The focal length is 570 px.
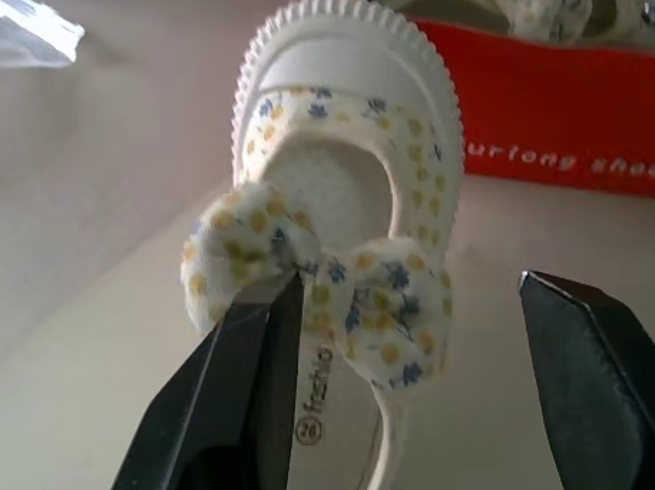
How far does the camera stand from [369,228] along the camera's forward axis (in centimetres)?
16.4

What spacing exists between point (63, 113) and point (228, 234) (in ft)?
0.70

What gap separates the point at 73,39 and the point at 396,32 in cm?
20.6

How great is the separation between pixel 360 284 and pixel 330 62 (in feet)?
0.27

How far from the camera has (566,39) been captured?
8.43 inches

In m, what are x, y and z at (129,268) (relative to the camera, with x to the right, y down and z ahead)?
(-0.082, 0.010, 0.240)

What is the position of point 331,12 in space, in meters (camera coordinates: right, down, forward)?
(0.002, -0.072, 0.177)

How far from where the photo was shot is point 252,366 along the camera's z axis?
0.07 meters

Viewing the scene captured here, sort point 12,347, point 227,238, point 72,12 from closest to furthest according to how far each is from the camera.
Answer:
point 227,238 → point 12,347 → point 72,12

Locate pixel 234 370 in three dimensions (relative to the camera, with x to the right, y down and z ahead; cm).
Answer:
(-1.1, 1.5, 6.8)

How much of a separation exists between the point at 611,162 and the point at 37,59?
0.28 meters

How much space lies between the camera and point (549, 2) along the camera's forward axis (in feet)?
0.68

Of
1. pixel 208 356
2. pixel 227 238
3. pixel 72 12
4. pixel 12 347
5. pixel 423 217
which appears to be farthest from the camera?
pixel 72 12

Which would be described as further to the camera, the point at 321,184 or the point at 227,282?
the point at 321,184

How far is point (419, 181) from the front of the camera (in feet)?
0.55

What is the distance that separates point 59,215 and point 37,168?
1.18 inches

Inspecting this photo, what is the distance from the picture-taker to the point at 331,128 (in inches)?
6.53

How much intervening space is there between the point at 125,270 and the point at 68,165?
0.214 feet

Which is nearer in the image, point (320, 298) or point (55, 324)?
point (320, 298)

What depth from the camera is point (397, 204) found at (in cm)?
16.2

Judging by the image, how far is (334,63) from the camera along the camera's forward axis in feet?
0.57

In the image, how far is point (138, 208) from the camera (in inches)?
10.08
